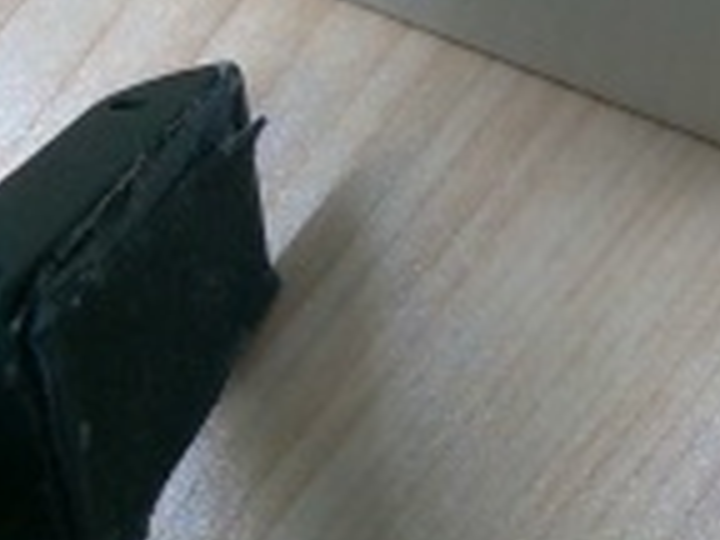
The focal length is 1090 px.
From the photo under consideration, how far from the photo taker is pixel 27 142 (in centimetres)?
11.6

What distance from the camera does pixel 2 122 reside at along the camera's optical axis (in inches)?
4.64

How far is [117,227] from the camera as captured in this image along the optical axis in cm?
7.3

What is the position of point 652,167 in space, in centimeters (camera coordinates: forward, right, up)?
(10.1, 2.8, 1.0)

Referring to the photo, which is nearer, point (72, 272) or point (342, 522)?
point (72, 272)

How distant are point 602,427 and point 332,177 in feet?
0.116

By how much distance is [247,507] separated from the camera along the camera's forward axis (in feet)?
0.328

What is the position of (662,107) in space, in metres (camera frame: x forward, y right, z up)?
(0.099, 0.029, 0.015)

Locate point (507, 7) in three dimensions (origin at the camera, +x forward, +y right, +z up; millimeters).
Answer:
(94, 13, 23)

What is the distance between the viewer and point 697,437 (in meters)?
0.093

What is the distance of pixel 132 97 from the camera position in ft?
0.287

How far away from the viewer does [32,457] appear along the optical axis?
68mm

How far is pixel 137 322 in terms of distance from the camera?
0.075m

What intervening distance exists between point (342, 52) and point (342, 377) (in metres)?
0.033

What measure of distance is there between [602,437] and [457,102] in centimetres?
3.6

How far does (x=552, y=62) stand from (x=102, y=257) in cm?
5.0

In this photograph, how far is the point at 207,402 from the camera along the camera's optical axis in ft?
0.280

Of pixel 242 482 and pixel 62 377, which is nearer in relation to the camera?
pixel 62 377

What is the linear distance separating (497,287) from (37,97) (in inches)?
2.03
